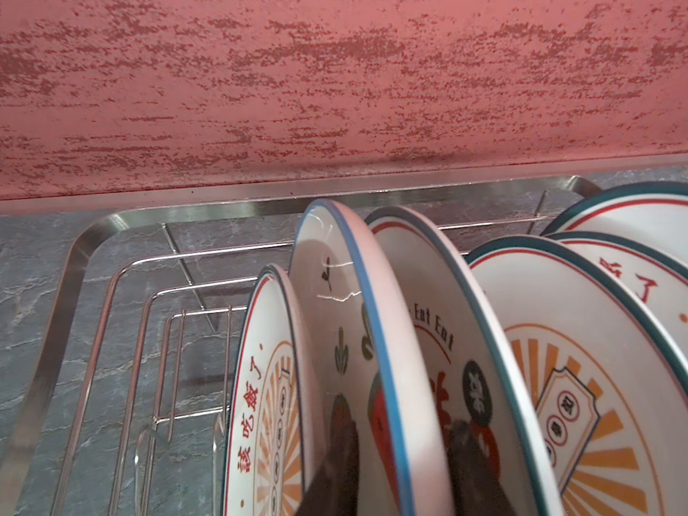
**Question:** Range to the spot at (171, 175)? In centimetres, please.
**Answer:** It's roughly 38.4 cm from the lens.

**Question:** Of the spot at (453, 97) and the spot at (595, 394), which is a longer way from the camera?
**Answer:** It would be the spot at (453, 97).

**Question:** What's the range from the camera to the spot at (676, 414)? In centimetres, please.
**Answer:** It's about 10.8 cm away.

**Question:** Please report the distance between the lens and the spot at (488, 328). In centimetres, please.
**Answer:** Maybe 8.7 cm.

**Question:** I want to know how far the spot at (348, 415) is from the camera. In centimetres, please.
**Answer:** It's roughly 11.9 cm from the lens.

